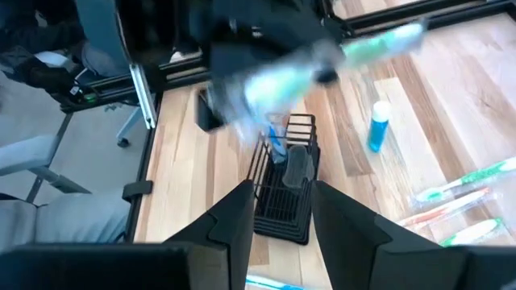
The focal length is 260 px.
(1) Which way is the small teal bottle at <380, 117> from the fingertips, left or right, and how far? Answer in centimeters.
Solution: right by 15.5
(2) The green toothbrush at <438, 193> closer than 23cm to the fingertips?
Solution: No
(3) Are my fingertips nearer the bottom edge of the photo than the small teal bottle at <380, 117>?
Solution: Yes
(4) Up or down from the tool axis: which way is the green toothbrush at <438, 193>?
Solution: down
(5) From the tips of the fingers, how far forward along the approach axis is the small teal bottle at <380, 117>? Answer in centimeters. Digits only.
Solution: 24.9
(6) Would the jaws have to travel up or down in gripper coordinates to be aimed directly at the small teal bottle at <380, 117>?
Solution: down
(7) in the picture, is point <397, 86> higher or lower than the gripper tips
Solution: Higher
